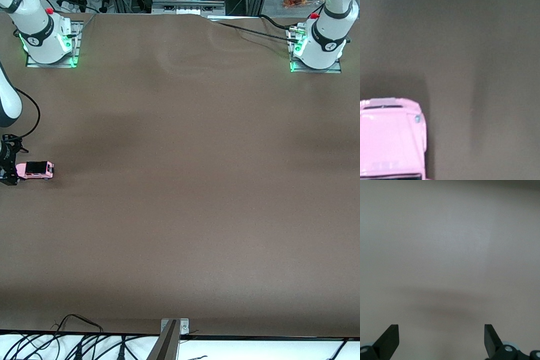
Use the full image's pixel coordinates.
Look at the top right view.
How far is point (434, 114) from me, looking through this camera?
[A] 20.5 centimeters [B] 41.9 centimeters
[A]

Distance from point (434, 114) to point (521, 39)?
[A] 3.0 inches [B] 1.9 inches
[A]

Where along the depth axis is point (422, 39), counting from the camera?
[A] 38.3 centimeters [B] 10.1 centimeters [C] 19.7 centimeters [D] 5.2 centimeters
[C]

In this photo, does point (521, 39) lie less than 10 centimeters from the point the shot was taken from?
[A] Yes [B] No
[B]

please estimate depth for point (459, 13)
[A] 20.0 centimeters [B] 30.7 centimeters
[A]

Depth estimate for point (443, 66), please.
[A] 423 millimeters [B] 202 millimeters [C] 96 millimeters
[B]

